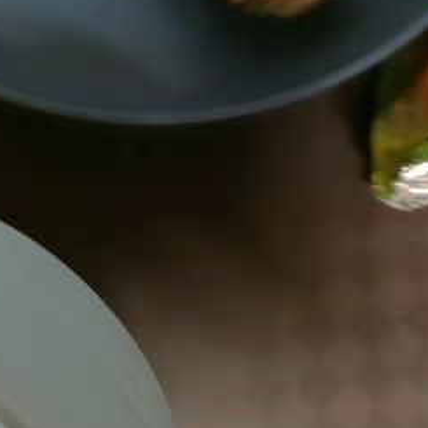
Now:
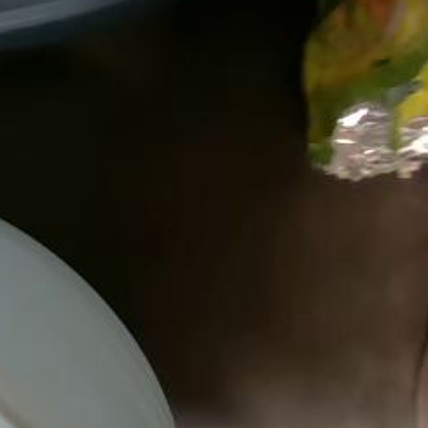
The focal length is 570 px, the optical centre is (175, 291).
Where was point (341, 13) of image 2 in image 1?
[402, 105]
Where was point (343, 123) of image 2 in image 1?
[401, 173]
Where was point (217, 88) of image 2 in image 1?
[309, 147]
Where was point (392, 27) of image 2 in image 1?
out of view
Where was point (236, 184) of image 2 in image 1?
[321, 212]
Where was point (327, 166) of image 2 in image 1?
[388, 200]
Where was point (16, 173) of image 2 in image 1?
[171, 202]
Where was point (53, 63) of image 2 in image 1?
[198, 129]
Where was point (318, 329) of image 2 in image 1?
[378, 315]
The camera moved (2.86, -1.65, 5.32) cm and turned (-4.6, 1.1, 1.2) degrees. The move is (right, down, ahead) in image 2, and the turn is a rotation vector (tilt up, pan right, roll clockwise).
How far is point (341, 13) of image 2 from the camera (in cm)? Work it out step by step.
Match in image 1: (402, 105)
Lens distortion: small
With the camera's turn undone = (402, 105) rotated by (4.6, -1.1, -1.2) degrees = (392, 50)
Parallax in x = 392 - 341 = 51 px
Pixels from centre = 392 - 175 = 217 px
Depth = (focal length * move right - pixels from centre * move ahead) / parallax = (570 * 2.86 - 217 * 5.32) / 51 = (1630.2 - 1154.44) / 51 = 475.76 / 51 = 9.3 cm
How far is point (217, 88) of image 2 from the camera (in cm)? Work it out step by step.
Match in image 1: (309, 147)
Lens distortion: small
With the camera's turn undone = (309, 147) rotated by (4.6, -1.1, -1.2) degrees = (297, 95)
Parallax in x = 297 - 217 = 80 px
Pixels from centre = 297 - 175 = 122 px
Depth = (focal length * move right - pixels from centre * move ahead) / parallax = (570 * 2.86 - 122 * 5.32) / 80 = (1630.2 - 649.04) / 80 = 981.16 / 80 = 12.3 cm
